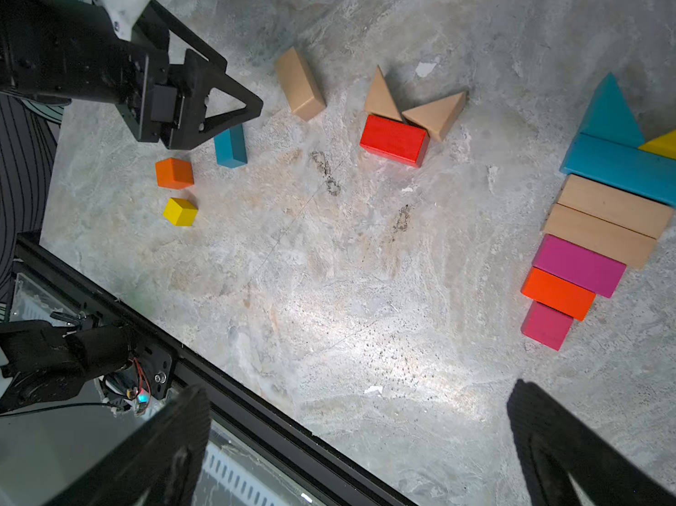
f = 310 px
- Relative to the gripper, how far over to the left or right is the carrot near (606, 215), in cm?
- Approximately 20.3 cm right.
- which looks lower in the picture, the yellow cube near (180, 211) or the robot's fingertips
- In the picture, the robot's fingertips appear lower than the yellow cube near (180, 211).
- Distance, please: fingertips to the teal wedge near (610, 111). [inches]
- Around 11.3 in, I'd say.
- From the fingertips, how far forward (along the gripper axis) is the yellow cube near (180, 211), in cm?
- Around 29.9 cm to go.
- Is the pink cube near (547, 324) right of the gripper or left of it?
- Right, judging by the image.
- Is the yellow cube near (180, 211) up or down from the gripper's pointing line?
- The gripper should go down.
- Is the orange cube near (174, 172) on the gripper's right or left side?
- Left, that's it.
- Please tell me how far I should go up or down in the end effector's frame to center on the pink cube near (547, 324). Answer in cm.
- It's 8.5 cm down.
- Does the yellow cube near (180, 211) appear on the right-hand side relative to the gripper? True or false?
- false
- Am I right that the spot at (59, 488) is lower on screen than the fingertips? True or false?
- True.
